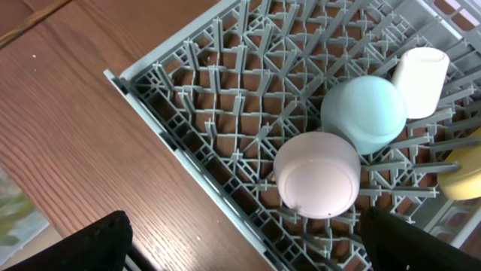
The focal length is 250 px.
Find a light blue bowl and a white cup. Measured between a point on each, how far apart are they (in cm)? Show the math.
Light blue bowl: pixel (363, 108), depth ≈ 33.0 cm
White cup: pixel (419, 74), depth ≈ 33.9 cm
Difference in the image plane ≈ 9.8 cm
Depth difference = 33.9 − 33.0 = 0.9 cm
Total distance = √(difference in the image plane² + depth difference²) = √(9.8² + 0.9²) = 9.8 cm
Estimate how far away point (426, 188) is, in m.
0.336
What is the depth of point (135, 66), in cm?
38.4
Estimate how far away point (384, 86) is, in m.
0.341
